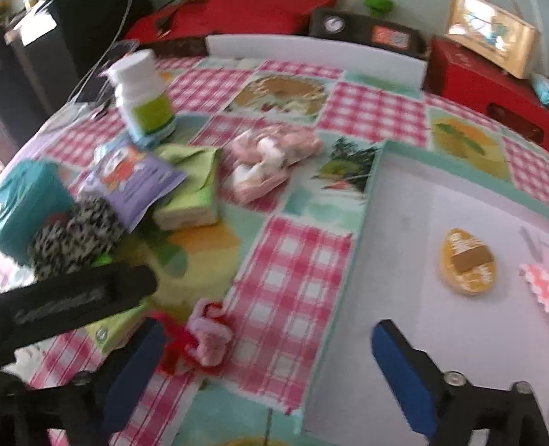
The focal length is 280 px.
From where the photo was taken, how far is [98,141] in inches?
12.34

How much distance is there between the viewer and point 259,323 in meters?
0.169

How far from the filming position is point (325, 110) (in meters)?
0.307

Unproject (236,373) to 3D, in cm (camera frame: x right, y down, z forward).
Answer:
(-2.3, 9.2, 15.1)

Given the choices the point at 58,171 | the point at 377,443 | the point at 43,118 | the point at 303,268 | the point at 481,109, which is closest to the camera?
the point at 377,443

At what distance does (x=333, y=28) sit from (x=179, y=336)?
18.88 inches

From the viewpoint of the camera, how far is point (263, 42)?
17.02 inches

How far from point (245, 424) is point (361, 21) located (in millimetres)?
529

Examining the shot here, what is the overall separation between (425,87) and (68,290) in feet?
1.705

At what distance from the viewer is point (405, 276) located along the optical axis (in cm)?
17.8

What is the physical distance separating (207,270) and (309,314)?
78 millimetres

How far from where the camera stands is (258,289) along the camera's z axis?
0.599 feet

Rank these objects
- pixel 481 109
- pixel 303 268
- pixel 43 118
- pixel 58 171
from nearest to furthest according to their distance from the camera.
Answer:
pixel 303 268 → pixel 58 171 → pixel 481 109 → pixel 43 118

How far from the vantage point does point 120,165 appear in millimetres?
210

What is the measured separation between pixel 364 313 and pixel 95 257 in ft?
0.654

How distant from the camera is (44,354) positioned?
15.0 cm

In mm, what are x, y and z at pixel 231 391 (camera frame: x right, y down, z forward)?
(-25, 101, 144)

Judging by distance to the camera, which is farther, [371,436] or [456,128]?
[456,128]

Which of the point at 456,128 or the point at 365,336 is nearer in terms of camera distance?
the point at 365,336

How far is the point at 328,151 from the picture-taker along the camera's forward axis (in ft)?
0.863

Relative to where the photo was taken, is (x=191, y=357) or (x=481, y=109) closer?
(x=191, y=357)

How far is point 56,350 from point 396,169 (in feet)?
1.107

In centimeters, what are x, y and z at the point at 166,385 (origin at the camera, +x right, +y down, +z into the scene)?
(-6.9, 10.3, 14.6)
